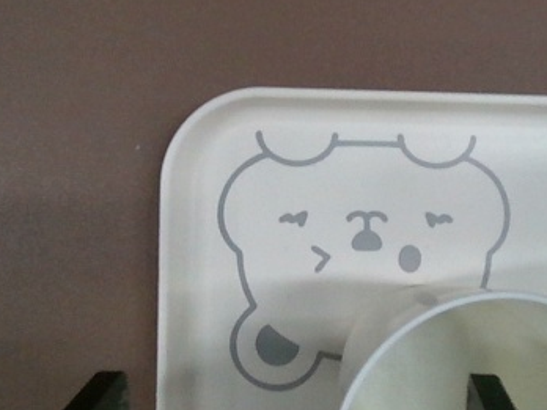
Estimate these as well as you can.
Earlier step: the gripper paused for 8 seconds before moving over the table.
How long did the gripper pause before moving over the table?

The gripper paused for 8 seconds.

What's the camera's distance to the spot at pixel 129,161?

219 millimeters from the camera.

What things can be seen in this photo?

A tray, a cup, gripper tips and a brown surface

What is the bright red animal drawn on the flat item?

The animal drawing is grey, not red

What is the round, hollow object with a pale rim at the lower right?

A white cup

